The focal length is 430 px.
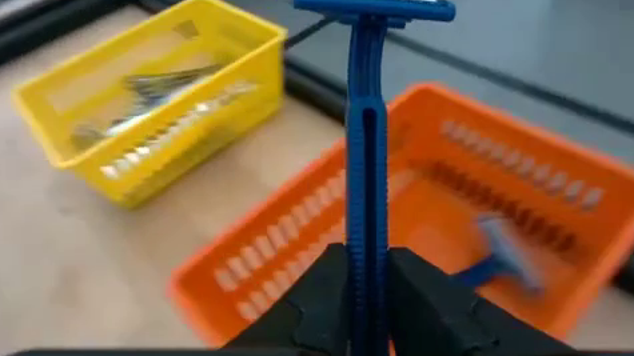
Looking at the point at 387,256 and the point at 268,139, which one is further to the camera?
the point at 268,139

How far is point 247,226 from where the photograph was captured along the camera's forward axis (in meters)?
0.173

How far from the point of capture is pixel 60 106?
0.959 feet

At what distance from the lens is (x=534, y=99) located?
4.947ft

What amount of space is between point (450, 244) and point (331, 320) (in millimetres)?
156

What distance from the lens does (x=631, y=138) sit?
1323mm

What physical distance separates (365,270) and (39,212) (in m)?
0.267

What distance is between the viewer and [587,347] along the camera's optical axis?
168 millimetres

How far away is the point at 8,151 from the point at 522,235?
36.5cm

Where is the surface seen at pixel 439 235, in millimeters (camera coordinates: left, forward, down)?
(-61, 214, 29)

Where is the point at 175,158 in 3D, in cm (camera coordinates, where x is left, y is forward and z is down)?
(8.6, 26.4, -1.2)

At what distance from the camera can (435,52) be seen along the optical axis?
1.795m

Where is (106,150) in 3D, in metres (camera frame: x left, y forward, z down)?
(0.112, 0.229, -0.015)

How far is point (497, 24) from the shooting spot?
6.110 feet

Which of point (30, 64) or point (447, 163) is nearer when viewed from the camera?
point (447, 163)

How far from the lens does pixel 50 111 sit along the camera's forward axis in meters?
0.286

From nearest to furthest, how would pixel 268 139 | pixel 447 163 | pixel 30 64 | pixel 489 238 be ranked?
pixel 489 238, pixel 447 163, pixel 268 139, pixel 30 64

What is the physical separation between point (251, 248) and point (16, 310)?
15.1cm

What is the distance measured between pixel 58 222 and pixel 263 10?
2.235 m

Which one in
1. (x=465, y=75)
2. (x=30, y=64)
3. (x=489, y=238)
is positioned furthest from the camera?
(x=465, y=75)

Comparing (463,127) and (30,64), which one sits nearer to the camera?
(463,127)

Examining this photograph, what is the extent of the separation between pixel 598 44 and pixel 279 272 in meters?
1.922

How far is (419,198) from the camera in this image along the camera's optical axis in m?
0.228
